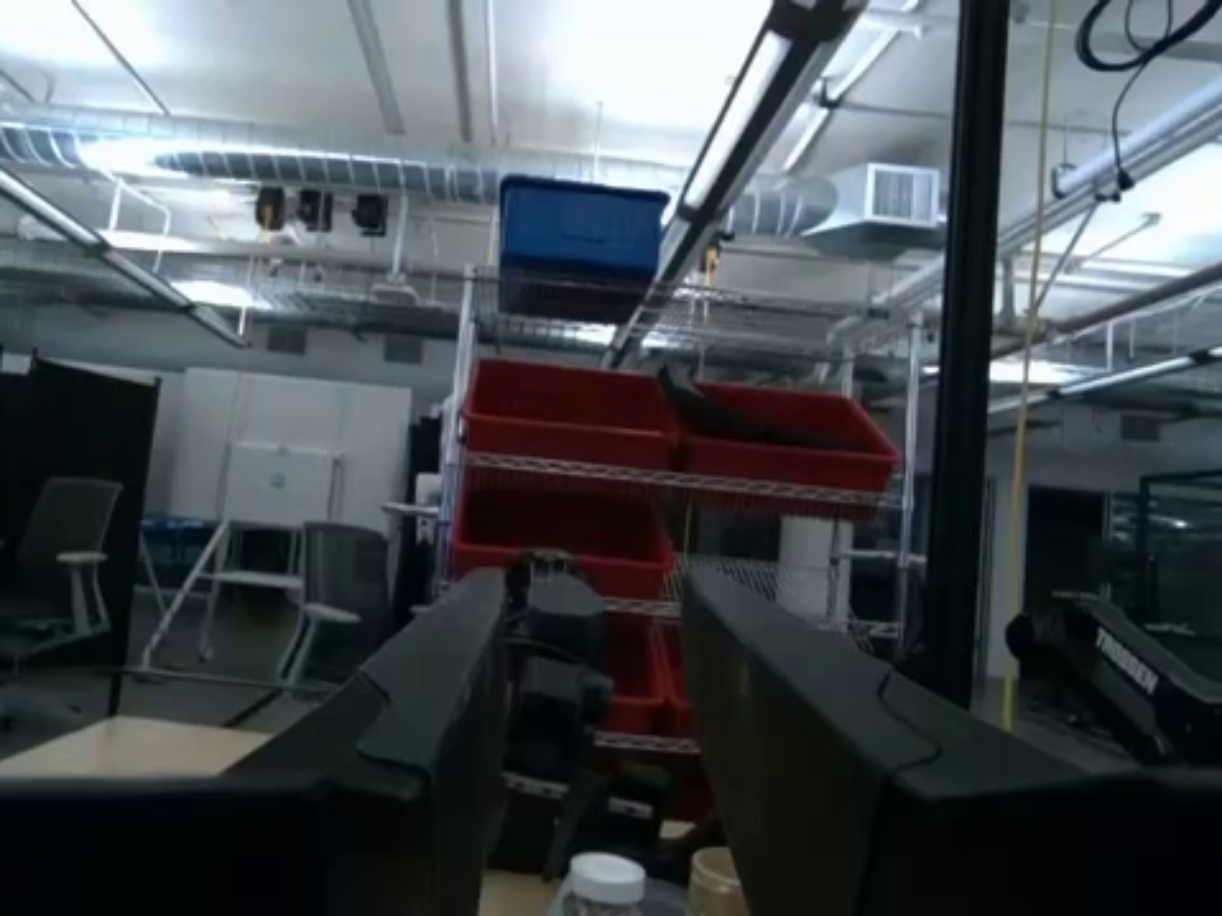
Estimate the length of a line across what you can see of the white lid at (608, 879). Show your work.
Real size ≈ 4.3 cm
Opposite edges: (570, 879), (644, 879)
Apparent size = 644 − 570 = 74 px
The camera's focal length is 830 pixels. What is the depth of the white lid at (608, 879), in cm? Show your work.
Distance from the camera = focal length × real size ÷ apparent size = 830 × 4.3 ÷ 74 = 48.2 cm
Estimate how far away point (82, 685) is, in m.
3.80
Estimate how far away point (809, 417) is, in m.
2.25
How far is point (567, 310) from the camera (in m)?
2.31
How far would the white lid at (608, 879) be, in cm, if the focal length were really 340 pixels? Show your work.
Distance from the camera = focal length × real size ÷ apparent size = 340 × 4.3 ÷ 74 = 19.8 cm
